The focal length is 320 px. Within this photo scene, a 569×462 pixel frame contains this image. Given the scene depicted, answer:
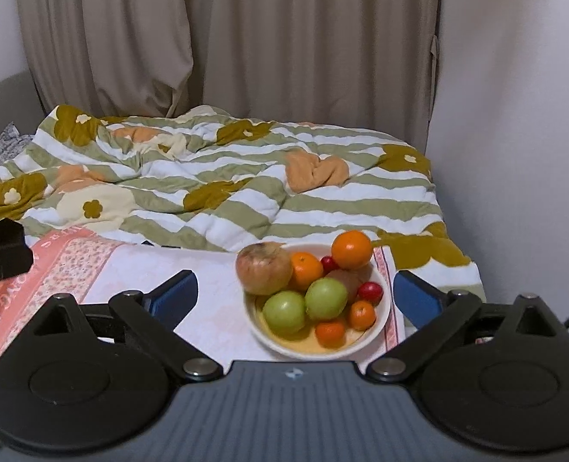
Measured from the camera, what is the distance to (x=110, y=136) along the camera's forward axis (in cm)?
110.2

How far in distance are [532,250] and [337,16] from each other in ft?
3.886

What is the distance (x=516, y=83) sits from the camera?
2.091 ft

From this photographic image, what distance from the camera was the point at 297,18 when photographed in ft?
3.864

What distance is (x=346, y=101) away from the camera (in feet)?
4.714

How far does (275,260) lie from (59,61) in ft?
5.685

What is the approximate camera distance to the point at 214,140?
1227mm

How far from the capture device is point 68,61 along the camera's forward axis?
4.091 ft

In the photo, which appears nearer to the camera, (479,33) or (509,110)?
(509,110)

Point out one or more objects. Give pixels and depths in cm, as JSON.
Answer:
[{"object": "large reddish apple", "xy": [264, 267], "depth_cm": 38.5}, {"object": "white wall", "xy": [538, 105], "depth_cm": 56.1}, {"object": "white bowl", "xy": [380, 320], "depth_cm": 38.8}]

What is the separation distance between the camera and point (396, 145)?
3.950ft

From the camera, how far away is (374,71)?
1.344 metres

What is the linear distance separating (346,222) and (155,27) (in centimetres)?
116.9

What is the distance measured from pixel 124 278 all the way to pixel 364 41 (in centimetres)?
133.4

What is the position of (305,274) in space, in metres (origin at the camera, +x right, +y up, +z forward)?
(0.028, -0.060, 0.439)

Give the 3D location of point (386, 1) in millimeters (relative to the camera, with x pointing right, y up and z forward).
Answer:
(447, 993, 1087)

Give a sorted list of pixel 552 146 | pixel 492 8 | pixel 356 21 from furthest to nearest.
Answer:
pixel 356 21 → pixel 492 8 → pixel 552 146

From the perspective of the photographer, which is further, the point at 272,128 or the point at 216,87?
the point at 216,87
